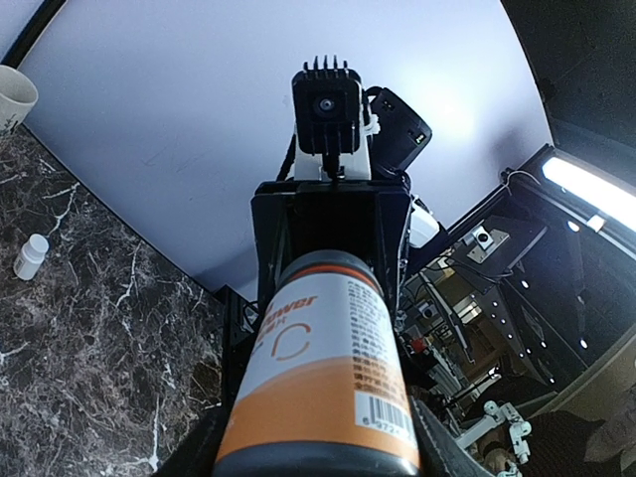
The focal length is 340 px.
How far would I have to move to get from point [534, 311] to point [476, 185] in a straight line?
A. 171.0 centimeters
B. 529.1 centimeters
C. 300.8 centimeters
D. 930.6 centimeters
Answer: B
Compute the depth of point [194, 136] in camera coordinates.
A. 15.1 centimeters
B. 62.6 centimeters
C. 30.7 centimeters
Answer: B
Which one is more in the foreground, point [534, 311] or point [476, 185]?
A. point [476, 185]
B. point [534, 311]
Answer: A
